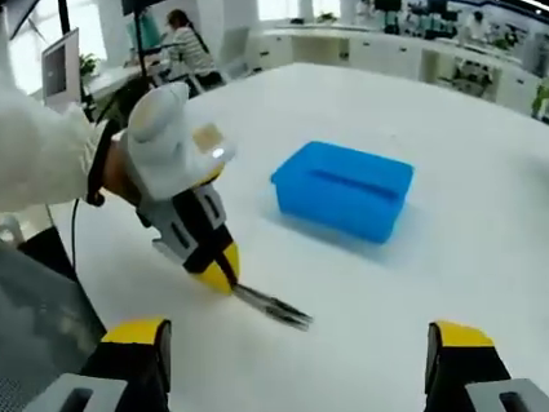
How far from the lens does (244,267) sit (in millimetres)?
308

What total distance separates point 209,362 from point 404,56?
2.742 metres

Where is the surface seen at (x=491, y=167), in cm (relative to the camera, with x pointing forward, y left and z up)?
(40.8, -42.3, 7.2)

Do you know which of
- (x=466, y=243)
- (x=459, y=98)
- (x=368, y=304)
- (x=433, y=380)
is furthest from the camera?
(x=459, y=98)

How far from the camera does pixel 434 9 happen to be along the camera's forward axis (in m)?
3.469

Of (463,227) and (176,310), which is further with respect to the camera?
(463,227)

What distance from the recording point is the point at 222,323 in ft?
0.834

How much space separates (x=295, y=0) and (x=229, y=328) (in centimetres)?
631.0

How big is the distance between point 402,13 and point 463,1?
1.388 meters

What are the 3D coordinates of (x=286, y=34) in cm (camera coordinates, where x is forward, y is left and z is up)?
(276.4, -10.2, 201.9)

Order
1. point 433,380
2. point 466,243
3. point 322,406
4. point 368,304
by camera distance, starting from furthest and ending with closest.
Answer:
point 466,243 > point 368,304 > point 322,406 > point 433,380

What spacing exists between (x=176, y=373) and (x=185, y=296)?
0.299 feet

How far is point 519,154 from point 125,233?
0.810m

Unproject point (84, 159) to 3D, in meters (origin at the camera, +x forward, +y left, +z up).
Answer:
(0.198, 0.170, 0.038)

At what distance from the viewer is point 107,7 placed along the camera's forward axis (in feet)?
9.567

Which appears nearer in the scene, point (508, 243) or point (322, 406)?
point (322, 406)

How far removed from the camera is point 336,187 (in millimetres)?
399

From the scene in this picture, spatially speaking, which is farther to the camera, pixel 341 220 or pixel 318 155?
pixel 318 155

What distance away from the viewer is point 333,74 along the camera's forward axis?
0.956 m

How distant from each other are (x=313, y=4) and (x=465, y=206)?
20.526 feet

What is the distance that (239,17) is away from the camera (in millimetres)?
3568

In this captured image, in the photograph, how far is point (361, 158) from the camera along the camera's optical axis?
38.0cm

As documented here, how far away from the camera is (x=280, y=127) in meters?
0.587
